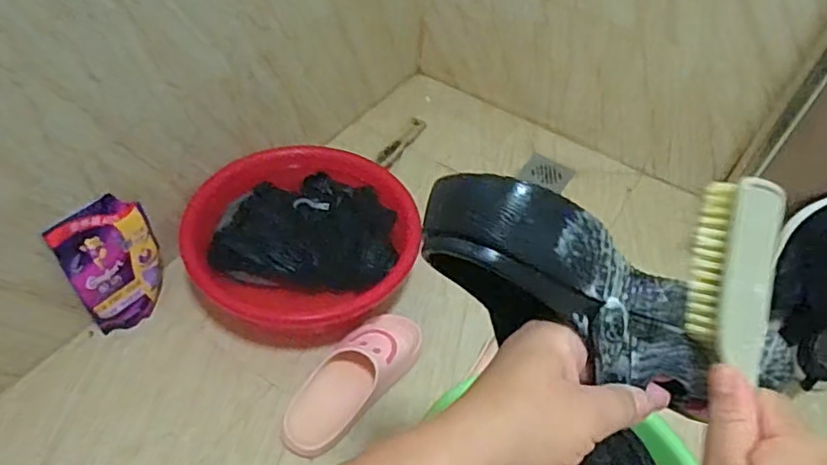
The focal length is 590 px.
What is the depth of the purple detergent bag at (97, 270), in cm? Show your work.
Opposite edges: (83, 208), (148, 316)
Physical size ≈ 18.9 cm
Size in pixels = √((148 - 83)² + (316 - 208)²) = 126 px
Depth = focal length × physical size / size in pixels = 590 × 18.9 / 126 = 88.5 cm
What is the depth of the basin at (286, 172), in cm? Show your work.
Opposite edges: (178, 246), (419, 246)
Physical size ≈ 40.3 cm
Size in pixels = 419 - 178 = 241 px
Depth = focal length × physical size / size in pixels = 590 × 40.3 / 241 = 98.7 cm
